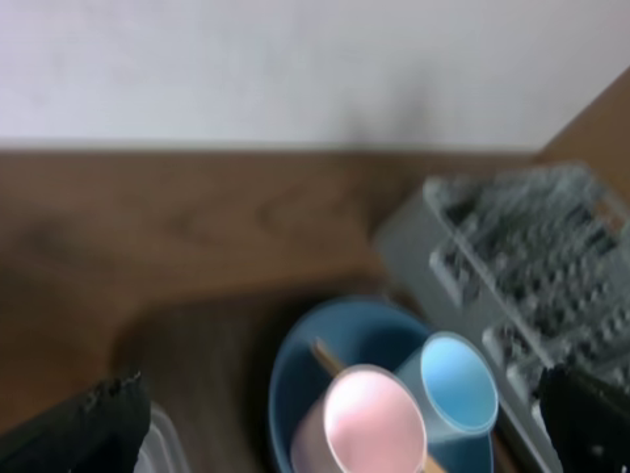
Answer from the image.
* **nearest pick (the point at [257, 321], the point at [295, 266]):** the point at [257, 321]
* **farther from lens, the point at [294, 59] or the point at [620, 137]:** the point at [620, 137]
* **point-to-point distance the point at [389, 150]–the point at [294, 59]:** 27.2 centimeters
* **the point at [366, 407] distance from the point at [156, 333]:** 17.2 centimeters
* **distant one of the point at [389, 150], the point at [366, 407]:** the point at [389, 150]
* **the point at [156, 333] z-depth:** 34.2 centimeters
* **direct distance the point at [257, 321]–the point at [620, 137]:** 87.2 centimeters
